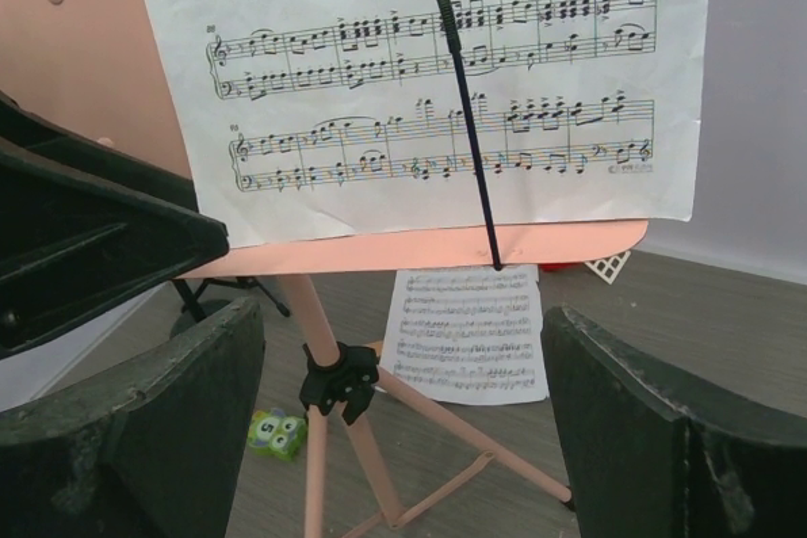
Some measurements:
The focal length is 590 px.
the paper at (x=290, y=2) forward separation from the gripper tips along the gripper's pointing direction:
132 millimeters.
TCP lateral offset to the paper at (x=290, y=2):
Left by 43 millimeters.
